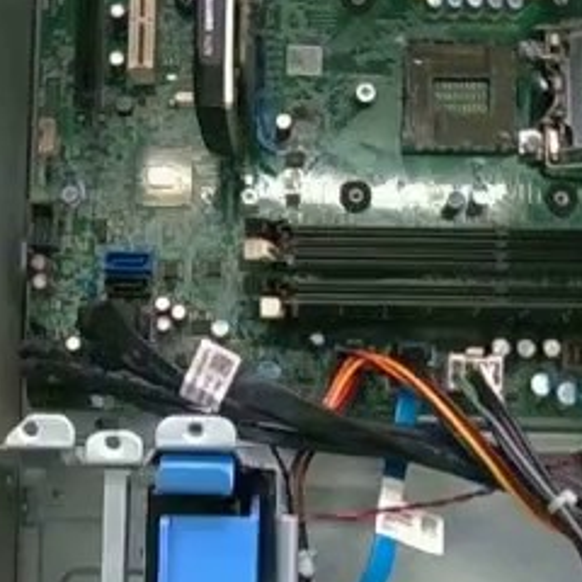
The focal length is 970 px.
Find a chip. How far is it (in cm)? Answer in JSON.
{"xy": [461, 88], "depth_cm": 35.3}
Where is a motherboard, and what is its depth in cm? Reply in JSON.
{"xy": [386, 90], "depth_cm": 35.4}
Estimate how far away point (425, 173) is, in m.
0.352
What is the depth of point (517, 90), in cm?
35.1
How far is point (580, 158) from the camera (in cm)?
34.8
